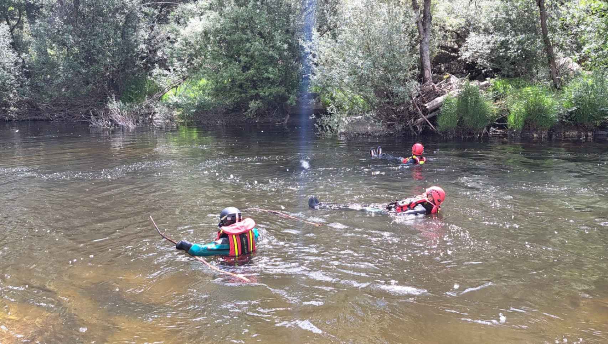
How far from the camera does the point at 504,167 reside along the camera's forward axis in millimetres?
13195

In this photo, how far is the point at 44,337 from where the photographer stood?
183 inches

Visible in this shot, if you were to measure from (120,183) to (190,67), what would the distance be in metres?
18.7

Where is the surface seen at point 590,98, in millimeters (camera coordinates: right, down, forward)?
(11254, -2903, 17594)

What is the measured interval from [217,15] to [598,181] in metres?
21.4

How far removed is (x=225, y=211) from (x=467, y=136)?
51.0 ft

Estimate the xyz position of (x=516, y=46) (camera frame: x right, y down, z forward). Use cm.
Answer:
(929, -547, 1950)

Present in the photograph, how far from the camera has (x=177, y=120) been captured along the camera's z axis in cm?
3100

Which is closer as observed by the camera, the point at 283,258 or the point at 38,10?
the point at 283,258

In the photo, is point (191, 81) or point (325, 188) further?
point (191, 81)

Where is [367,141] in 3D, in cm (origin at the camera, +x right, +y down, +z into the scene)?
(282, -135, 1969)

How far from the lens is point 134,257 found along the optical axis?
22.5ft

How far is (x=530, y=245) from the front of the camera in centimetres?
698

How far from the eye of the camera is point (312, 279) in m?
5.96

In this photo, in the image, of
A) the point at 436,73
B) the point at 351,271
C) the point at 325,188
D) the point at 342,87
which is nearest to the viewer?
the point at 351,271

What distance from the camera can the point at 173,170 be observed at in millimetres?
13578

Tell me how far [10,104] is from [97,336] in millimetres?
35315

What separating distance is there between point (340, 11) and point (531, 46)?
8.57m

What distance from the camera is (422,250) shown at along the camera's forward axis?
6.90m

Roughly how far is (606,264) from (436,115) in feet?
47.8

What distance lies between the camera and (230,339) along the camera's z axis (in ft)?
15.2

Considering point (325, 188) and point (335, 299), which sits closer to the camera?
point (335, 299)

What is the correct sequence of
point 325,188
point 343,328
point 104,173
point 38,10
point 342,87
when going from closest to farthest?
1. point 343,328
2. point 325,188
3. point 104,173
4. point 342,87
5. point 38,10
